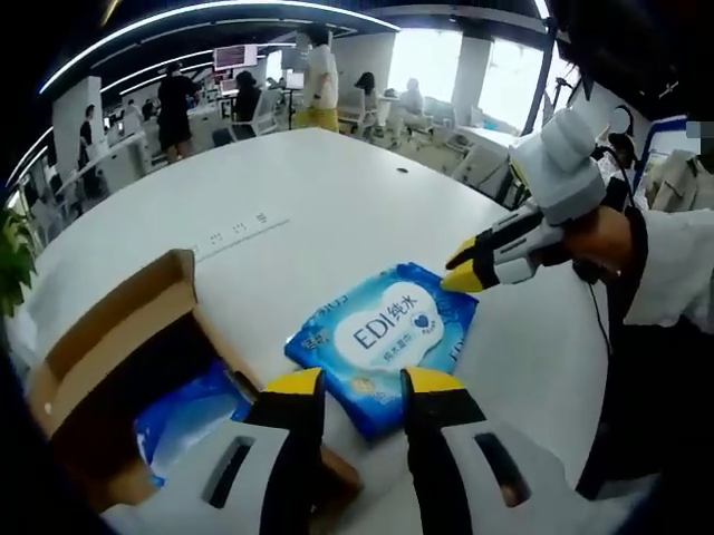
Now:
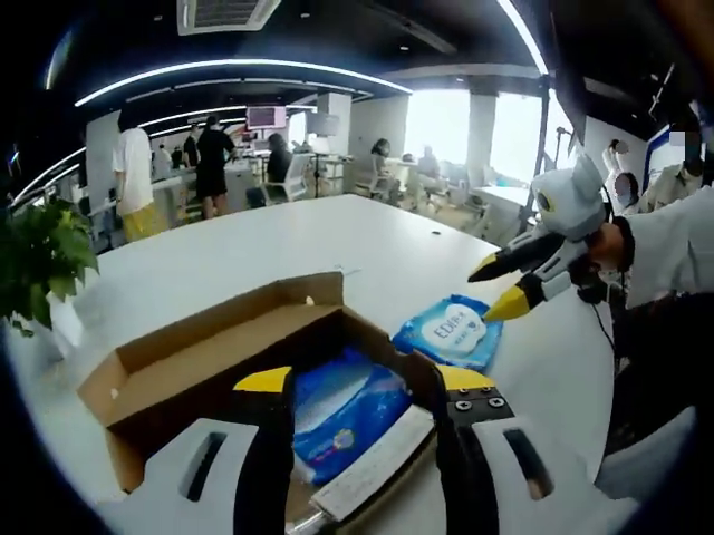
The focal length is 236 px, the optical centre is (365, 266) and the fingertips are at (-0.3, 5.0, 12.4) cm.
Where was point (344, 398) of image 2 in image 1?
[201, 440]
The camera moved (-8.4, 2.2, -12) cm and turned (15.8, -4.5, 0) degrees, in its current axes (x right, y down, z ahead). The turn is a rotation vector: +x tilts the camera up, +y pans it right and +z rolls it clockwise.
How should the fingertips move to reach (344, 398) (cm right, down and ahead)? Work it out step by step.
Same point in image 1: (201, 440)
Lens distortion: too large to triangulate
Depth ≈ 18.6 cm
Right of the camera ≈ -1.9 cm
Down from the camera ≈ 11.8 cm
Offset = (right, down, depth) - fingertips = (-1.9, 11.8, 18.6) - (-0.3, 5.0, 12.4) = (-1.6, 6.8, 6.2) cm
Would the fingertips close on that exact spot? no
